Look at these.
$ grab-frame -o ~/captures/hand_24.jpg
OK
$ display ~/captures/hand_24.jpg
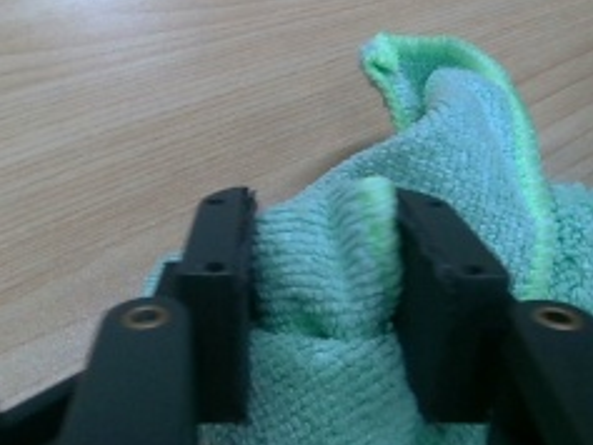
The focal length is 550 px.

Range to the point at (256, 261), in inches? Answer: 3.6 inches or so.
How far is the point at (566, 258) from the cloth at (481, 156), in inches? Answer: approx 1.2 inches
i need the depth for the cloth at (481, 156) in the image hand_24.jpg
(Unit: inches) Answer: Looks like 4.7 inches.
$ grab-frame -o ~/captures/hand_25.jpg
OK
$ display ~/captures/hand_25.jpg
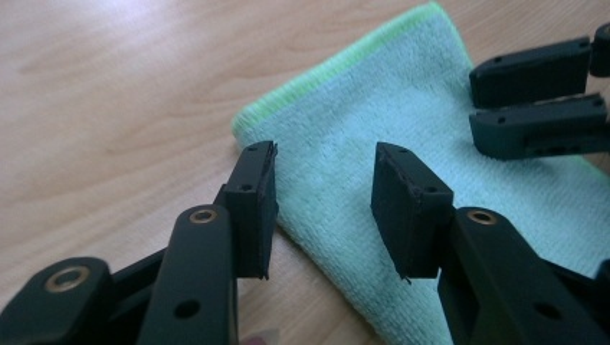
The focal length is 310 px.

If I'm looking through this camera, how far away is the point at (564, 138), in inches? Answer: It's 4.3 inches away.
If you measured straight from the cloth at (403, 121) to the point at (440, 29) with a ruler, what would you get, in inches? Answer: About 1.8 inches apart.
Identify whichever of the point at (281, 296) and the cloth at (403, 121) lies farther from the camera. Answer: I think the cloth at (403, 121).
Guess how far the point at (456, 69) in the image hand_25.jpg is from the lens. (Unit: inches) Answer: I'd estimate 5.4 inches.
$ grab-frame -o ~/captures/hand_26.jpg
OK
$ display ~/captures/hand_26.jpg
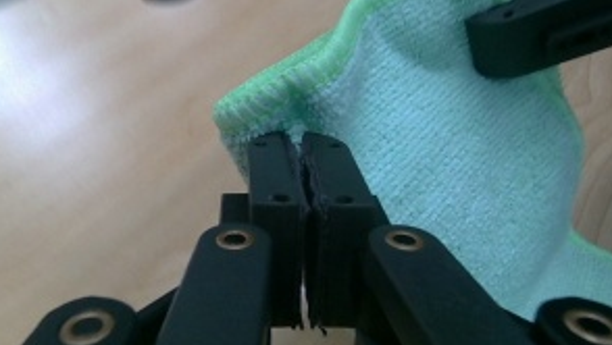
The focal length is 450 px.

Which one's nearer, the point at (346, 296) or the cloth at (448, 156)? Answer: The point at (346, 296) is in front.
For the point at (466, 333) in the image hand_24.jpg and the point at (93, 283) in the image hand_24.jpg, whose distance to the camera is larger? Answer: The point at (93, 283) in the image hand_24.jpg is farther.
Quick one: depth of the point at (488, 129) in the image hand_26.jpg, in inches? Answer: Somewhere near 5.6 inches.
